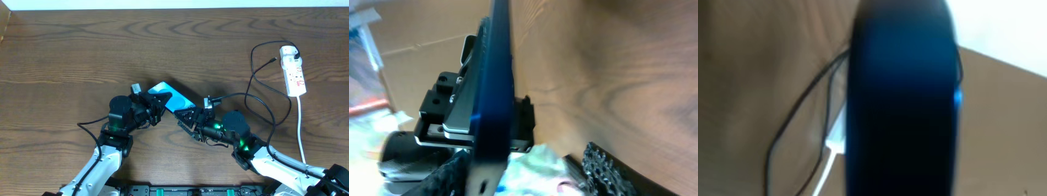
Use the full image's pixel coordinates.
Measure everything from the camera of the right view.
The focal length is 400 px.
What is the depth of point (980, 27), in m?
0.953
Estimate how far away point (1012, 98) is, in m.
1.013
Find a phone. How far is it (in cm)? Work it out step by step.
Pixel: (903, 107)
Opposite edges: (846, 116), (957, 118)
Span in the image = √((957 − 846)² + (118 − 116)²) = 111 px
Real span ≈ 1.4 cm
Depth = focal length × real span / span in the image = 400 × 1.4 / 111 = 5.0 cm
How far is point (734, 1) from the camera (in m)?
0.246
